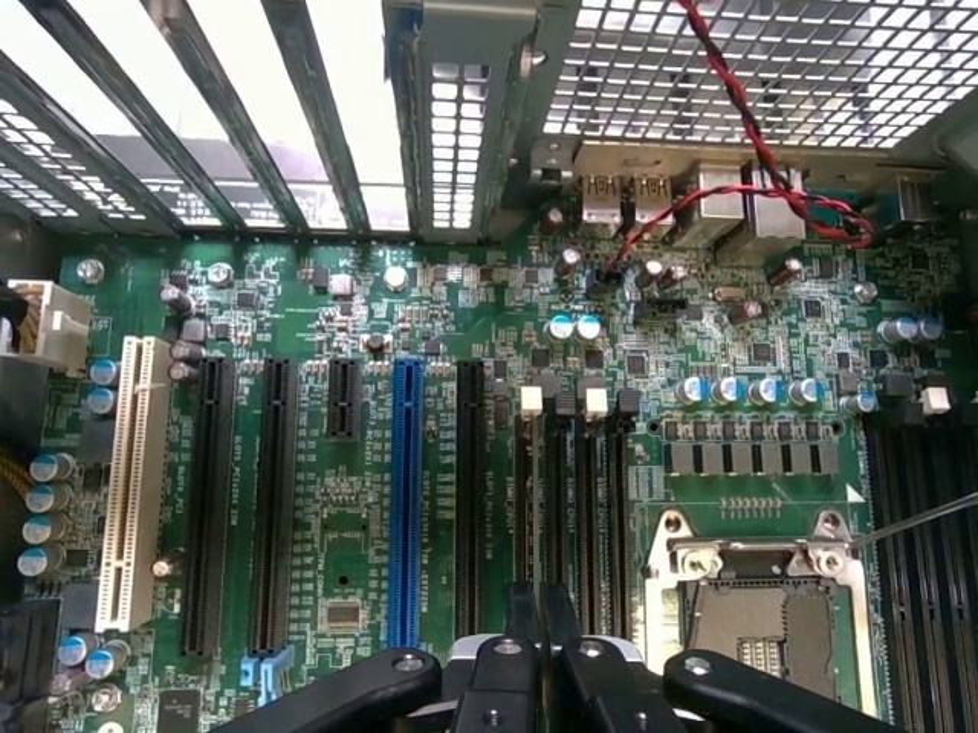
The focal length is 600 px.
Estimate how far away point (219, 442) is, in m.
0.190
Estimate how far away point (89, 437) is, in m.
0.186
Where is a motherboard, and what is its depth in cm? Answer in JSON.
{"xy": [361, 435], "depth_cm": 19.8}
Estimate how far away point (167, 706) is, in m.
0.179
